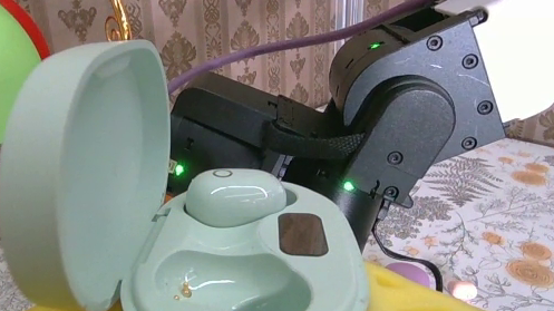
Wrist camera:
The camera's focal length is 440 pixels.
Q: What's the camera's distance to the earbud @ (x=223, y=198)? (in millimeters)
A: 86 mm, roughly.
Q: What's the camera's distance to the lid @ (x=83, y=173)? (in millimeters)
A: 66 mm, roughly.
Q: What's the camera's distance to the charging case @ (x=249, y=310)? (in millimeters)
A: 67 mm, roughly.
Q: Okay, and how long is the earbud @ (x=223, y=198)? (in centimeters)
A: It's about 2 cm long.
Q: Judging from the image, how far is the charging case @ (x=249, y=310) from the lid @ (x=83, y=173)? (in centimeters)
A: Estimated: 3 cm.
